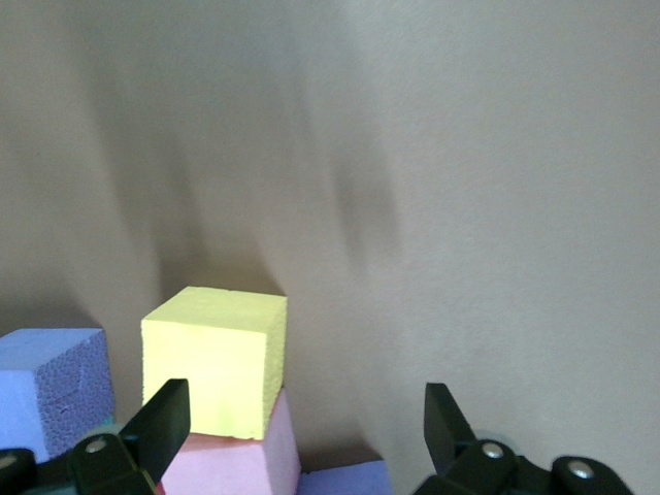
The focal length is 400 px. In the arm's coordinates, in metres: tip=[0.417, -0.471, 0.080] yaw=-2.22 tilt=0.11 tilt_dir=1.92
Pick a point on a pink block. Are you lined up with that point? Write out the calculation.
Pink block: at (211, 464)
Spot straight below the gripper: (324, 326)
Error right in the image ≈ -0.057 m
Error up in the image ≈ -0.054 m
Image right, in the arm's axes = (cos(yaw), sin(yaw)) = (cos(-2.22), sin(-2.22)) = (-0.605, -0.797)
Image up, in the arm's axes = (-sin(yaw), cos(yaw)) = (0.797, -0.605)
Move = error right × image right + error up × image up = -0.057 × (-0.605, -0.797) + (-0.054) × (0.797, -0.605) = (-0.009, 0.078) m
Target = tip + move = (0.417, -0.471) + (-0.009, 0.078) = (0.408, -0.393) m
Distance to move = √((-0.009)² + 0.078²) = 0.079 m
Lined up (within 0.02 m)? 0.079 ≥ 0.02, so no
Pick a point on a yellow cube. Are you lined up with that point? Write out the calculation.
Yellow cube: at (213, 337)
Spot straight below the gripper: (324, 326)
Error right in the image ≈ -0.049 m
Error up in the image ≈ 0.017 m (measured in the arm's xy plane; from this camera angle, the point appears below the landing spot)
Image right, in the arm's axes = (cos(yaw), sin(yaw)) = (cos(-2.22), sin(-2.22)) = (-0.605, -0.797)
Image up, in the arm's axes = (-sin(yaw), cos(yaw)) = (0.797, -0.605)
Move = error right × image right + error up × image up = -0.049 × (-0.605, -0.797) + 0.017 × (0.797, -0.605) = (0.043, 0.029) m
Target = tip + move = (0.417, -0.471) + (0.043, 0.029) = (0.460, -0.442) m
Distance to move = √(0.043² + 0.029²) = 0.052 m
Lined up (within 0.02 m)? 0.052 ≥ 0.02, so no
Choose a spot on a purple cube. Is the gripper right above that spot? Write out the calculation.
Purple cube: at (56, 386)
Spot straight below the gripper: (324, 326)
Error right in the image ≈ -0.147 m
Error up in the image ≈ -0.019 m
Image right, in the arm's axes = (cos(yaw), sin(yaw)) = (cos(-2.22), sin(-2.22)) = (-0.605, -0.797)
Image up, in the arm's axes = (-sin(yaw), cos(yaw)) = (0.797, -0.605)
Move = error right × image right + error up × image up = -0.147 × (-0.605, -0.797) + (-0.019) × (0.797, -0.605) = (0.074, 0.129) m
Target = tip + move = (0.417, -0.471) + (0.074, 0.129) = (0.491, -0.342) m
Distance to move = √(0.074² + 0.129²) = 0.149 m
Lined up (within 0.02 m)? 0.149 ≥ 0.02, so no
